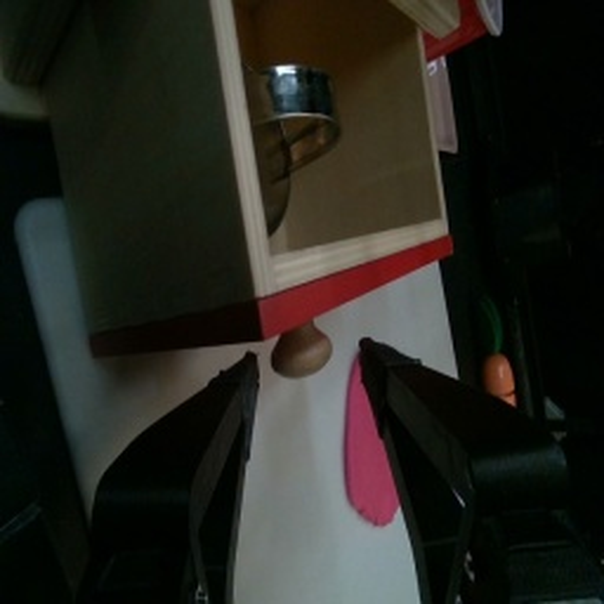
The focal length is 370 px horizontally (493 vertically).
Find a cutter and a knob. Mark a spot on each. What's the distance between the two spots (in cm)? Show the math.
Cutter: pixel (296, 95), depth: about 12.4 cm
Knob: pixel (300, 352), depth: about 12.2 cm
Gap in the image plane: about 6.5 cm
Depth gap = 12.4 - 12.2 = 0.2 cm
Distance = sqrt(gap in the image plane^2 + depth gap^2) = sqrt(6.5^2 + 0.2^2) = 6.5 cm
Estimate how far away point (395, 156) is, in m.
0.156
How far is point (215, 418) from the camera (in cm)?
9.5
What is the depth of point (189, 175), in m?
0.071
